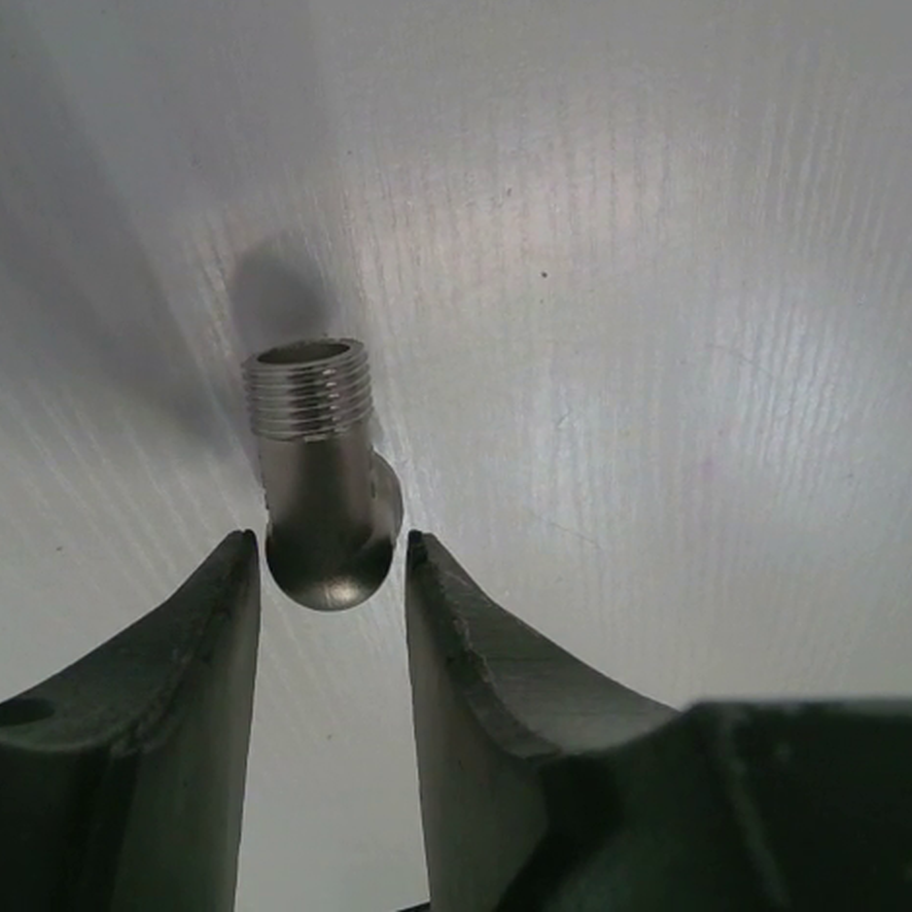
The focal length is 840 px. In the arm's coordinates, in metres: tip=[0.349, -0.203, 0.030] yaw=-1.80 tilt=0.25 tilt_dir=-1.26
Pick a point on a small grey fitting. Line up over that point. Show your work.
Small grey fitting: pixel (327, 479)
Spot straight below the gripper: (332, 548)
Offset right in the image ≈ -0.001 m
Offset up in the image ≈ 0.020 m
Image right, in the arm's axes = (cos(yaw), sin(yaw)) = (cos(-1.80), sin(-1.80)) = (-0.227, -0.974)
Image up, in the arm's axes = (-sin(yaw), cos(yaw)) = (0.974, -0.227)
Move = offset right × image right + offset up × image up = -0.001 × (-0.227, -0.974) + 0.020 × (0.974, -0.227) = (0.020, -0.004) m
Goal = tip + move = (0.349, -0.203) + (0.020, -0.004) = (0.369, -0.207) m
Distance to move = √(0.020² + (-0.004)²) = 0.02040 m
Lined up to begin with (within 0.02 m)? 0.02040 ≥ 0.02, so no
